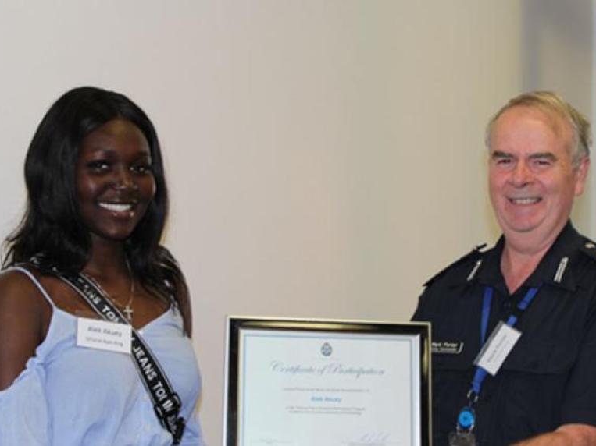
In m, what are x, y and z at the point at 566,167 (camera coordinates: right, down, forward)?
(0.65, -0.14, 2.64)

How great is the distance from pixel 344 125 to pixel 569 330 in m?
1.32

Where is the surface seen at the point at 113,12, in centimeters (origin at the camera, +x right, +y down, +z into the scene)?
(-46, -53, 275)

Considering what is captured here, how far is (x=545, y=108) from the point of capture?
104 inches

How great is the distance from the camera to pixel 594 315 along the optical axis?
250 centimetres

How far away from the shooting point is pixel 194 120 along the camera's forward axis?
2.99 m

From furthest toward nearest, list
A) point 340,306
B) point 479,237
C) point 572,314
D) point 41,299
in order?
1. point 479,237
2. point 340,306
3. point 572,314
4. point 41,299

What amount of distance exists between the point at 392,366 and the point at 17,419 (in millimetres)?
890

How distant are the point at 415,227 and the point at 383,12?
0.78 m

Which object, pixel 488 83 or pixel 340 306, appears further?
pixel 488 83

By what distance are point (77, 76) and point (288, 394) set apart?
0.91 meters

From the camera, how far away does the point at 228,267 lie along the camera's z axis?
3127 mm

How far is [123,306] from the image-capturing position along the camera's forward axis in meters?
2.36

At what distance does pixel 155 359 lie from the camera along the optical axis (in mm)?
2297

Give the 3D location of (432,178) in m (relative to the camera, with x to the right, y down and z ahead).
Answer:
(0.50, -0.17, 4.07)

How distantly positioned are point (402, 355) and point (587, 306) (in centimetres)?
44

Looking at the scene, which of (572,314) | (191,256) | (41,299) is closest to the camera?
(41,299)

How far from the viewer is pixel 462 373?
264 centimetres

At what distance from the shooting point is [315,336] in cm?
252

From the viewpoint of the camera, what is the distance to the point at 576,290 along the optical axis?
255 centimetres

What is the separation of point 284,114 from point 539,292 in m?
1.08

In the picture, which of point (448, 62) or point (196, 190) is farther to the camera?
point (448, 62)
